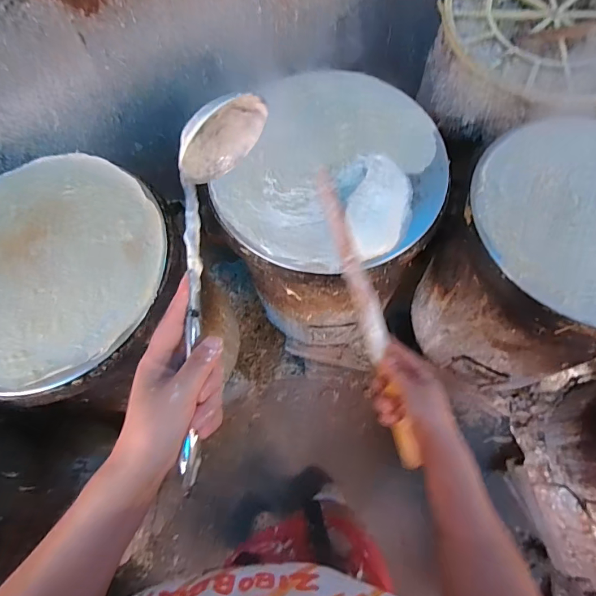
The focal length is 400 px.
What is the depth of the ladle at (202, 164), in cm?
34.6
